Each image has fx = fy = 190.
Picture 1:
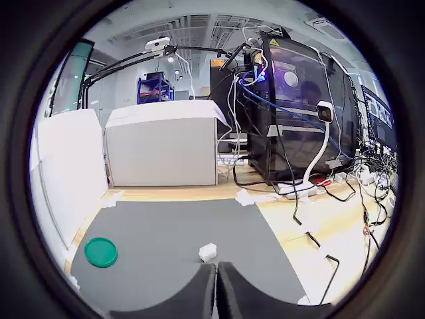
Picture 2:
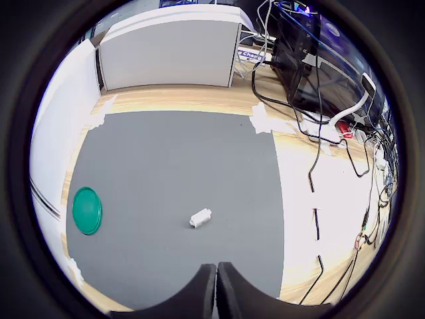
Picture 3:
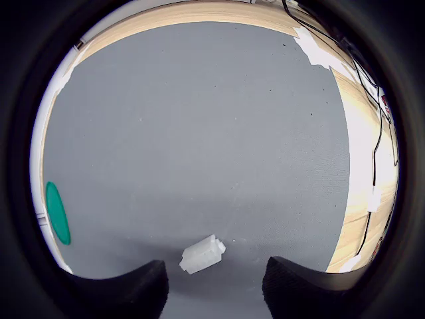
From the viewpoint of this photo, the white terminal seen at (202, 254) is 10cm away.
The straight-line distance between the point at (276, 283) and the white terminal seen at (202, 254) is 5cm.
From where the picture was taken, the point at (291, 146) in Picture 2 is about 33cm away.
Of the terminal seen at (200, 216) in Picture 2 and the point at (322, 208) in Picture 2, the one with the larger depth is the point at (322, 208) in Picture 2.
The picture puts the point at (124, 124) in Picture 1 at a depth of 46cm.
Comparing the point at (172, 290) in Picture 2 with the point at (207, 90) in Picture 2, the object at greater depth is the point at (207, 90) in Picture 2.
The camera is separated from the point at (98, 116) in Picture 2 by 34cm.
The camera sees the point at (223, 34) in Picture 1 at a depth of 357cm.
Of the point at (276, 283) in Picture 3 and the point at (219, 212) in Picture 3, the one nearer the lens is the point at (276, 283) in Picture 3.
